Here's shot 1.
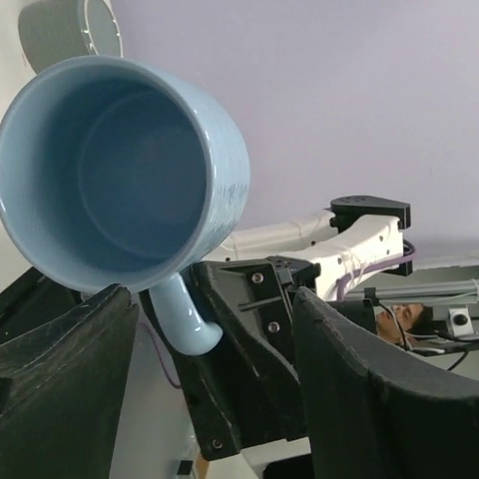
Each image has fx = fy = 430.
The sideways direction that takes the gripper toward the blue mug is left.
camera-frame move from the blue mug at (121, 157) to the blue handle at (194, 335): 1.3 in to the right, 3.2 in down and 0.2 in back
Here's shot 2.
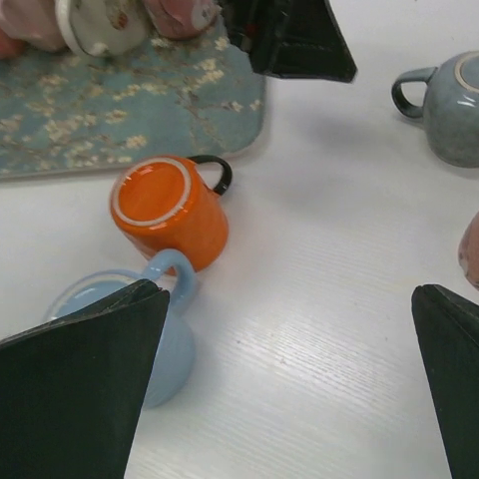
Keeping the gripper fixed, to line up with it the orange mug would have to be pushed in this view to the right.
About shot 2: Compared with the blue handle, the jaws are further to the right in the image.
